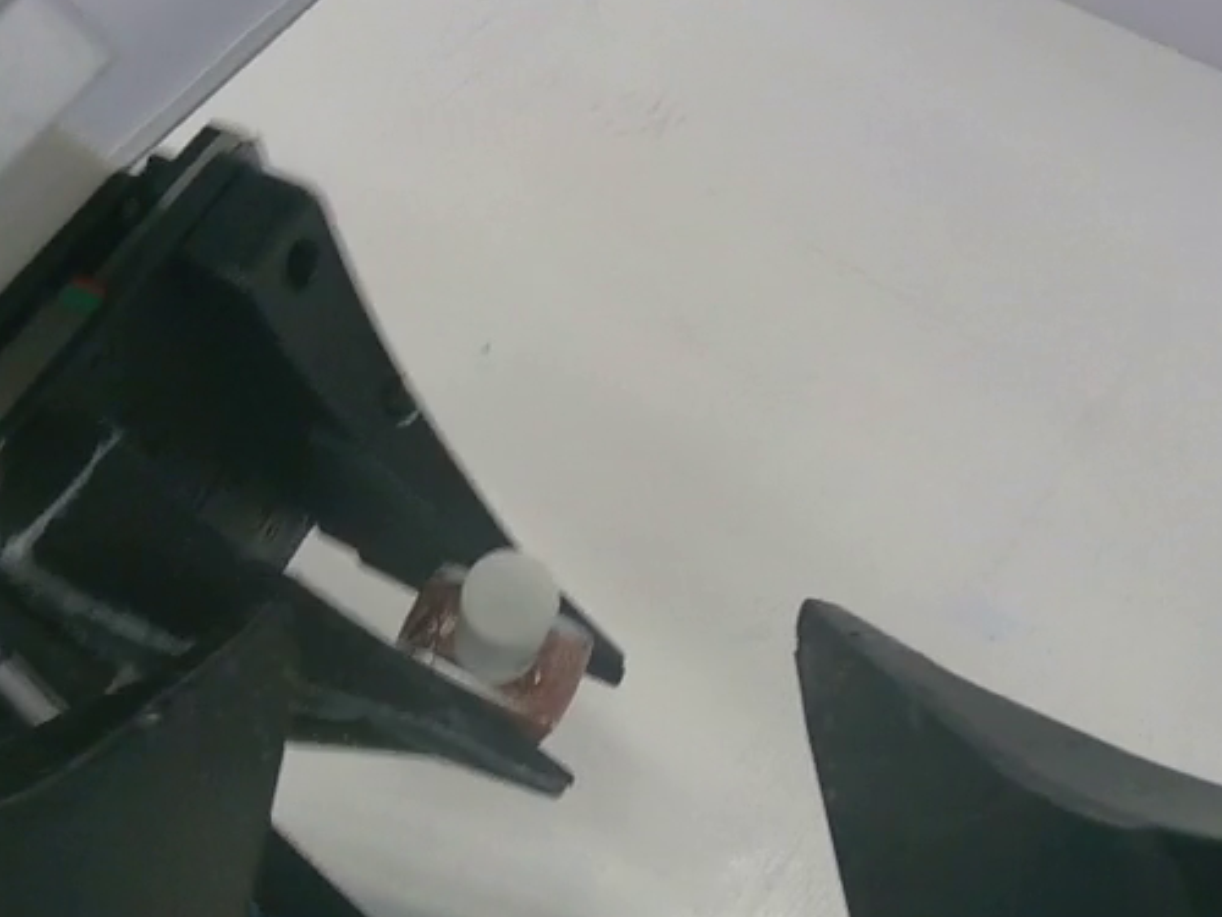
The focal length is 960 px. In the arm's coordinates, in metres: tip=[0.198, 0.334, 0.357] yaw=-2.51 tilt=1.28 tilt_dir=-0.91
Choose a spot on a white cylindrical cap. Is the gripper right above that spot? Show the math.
White cylindrical cap: at (512, 597)
Going straight down, the gripper lands at: (548, 630)
Gap right in the picture ≈ -0.006 m
Gap up in the picture ≈ 0.004 m
Picture right, in the arm's axes = (cos(yaw), sin(yaw)) = (cos(-2.51), sin(-2.51)) = (-0.807, -0.590)
Picture up, in the arm's axes = (-sin(yaw), cos(yaw)) = (0.590, -0.807)
Move = gap right × picture right + gap up × picture up = -0.006 × (-0.807, -0.590) + 0.004 × (0.590, -0.807) = (0.007, 0.000) m
New position = tip + move = (0.198, 0.334) + (0.007, 0.000) = (0.205, 0.334) m
Length of the move = √(0.007² + 0.000²) = 0.007 m
Lined up (within 0.02 m)? 0.007 < 0.02, so yes
